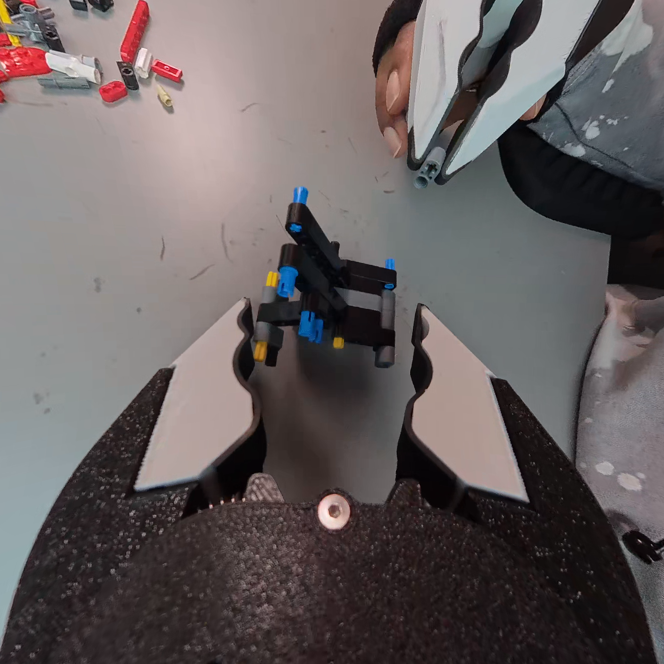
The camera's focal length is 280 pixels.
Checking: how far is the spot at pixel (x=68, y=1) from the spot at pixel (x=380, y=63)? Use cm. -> approximately 20.3 centimeters
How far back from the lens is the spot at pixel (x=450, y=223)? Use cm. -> approximately 21.6 centimeters
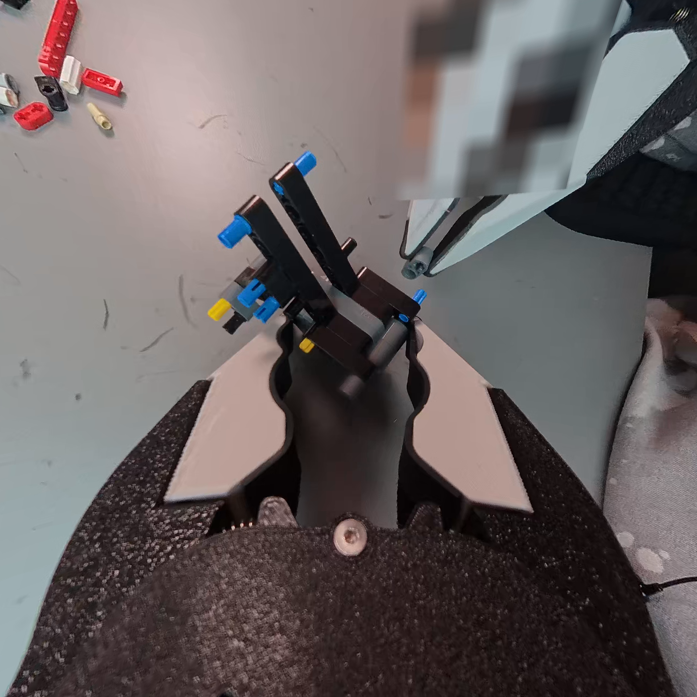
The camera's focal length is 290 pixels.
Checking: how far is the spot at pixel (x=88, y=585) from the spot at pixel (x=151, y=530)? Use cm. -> approximately 1.0 centimeters
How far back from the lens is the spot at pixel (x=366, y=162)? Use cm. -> approximately 18.9 centimeters
